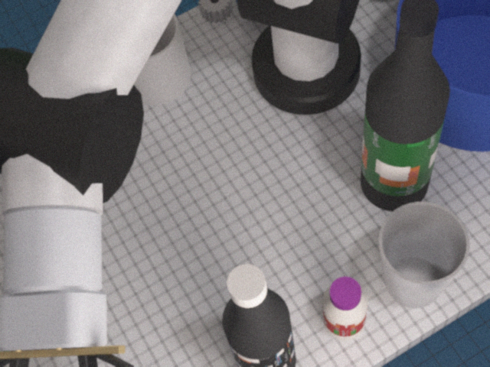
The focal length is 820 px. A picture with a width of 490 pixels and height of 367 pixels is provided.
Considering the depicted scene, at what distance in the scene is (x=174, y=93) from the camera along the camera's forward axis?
3.243 feet

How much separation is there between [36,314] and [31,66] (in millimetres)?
183

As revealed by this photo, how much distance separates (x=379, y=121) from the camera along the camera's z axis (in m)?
0.757

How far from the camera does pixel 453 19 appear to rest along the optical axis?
100.9cm

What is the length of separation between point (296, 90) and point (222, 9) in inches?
6.46

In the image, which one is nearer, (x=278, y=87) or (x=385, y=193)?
(x=385, y=193)

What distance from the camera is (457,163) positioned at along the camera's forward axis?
92.4 centimetres

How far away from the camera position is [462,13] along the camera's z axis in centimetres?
100.6

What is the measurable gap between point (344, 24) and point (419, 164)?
0.169 metres

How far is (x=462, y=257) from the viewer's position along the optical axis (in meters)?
0.774

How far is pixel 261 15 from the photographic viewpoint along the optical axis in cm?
85.0

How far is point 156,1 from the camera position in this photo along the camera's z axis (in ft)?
1.884

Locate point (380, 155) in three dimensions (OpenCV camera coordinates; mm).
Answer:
(134, -27, 806)

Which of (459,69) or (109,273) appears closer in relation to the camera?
(109,273)

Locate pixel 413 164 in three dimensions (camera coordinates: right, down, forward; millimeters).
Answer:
(166, -18, 808)

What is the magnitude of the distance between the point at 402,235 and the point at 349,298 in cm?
10.3

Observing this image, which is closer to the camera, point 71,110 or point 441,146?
point 71,110
